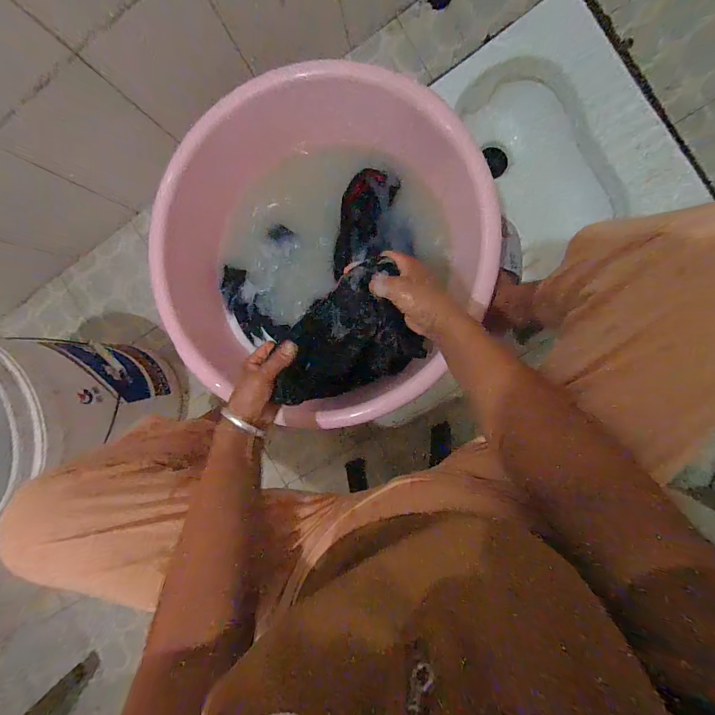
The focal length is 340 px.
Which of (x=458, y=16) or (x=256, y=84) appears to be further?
(x=458, y=16)

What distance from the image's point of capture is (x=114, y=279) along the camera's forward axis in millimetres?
881

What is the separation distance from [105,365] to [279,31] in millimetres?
701

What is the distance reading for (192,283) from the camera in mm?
663

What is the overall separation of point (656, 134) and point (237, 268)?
32.93 inches

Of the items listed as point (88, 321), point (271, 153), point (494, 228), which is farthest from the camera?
point (88, 321)

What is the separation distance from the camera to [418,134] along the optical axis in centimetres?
58.6

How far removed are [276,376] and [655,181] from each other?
0.806 metres

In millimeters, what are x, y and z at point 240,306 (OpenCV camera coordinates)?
(-247, -109, 717)

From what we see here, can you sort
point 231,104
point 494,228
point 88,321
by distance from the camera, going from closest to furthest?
point 494,228 → point 231,104 → point 88,321

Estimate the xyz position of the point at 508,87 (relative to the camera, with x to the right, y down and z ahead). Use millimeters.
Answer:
(339, -606, 762)

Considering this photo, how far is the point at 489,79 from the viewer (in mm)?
718

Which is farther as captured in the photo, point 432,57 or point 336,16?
point 432,57

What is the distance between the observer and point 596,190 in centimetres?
73.4

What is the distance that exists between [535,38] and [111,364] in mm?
1084

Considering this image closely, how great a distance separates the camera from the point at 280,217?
70.0 cm

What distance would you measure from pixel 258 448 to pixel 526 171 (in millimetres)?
886

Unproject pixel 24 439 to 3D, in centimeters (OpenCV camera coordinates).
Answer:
(-48.2, 11.9, 49.1)

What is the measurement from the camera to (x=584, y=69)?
661mm

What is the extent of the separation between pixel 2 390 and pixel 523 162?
1.113 meters

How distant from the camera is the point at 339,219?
697 mm

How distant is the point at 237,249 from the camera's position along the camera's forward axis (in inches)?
27.31

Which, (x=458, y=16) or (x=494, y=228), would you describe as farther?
(x=458, y=16)
